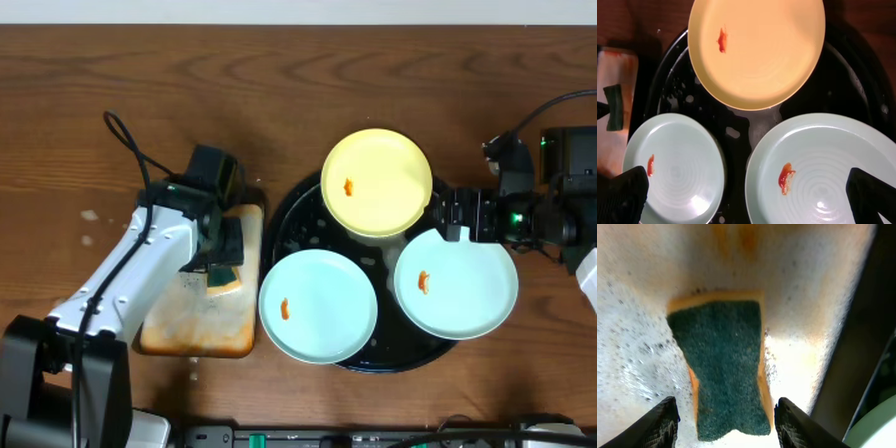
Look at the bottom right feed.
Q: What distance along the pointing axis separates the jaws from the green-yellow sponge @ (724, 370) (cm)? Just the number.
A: 2.2
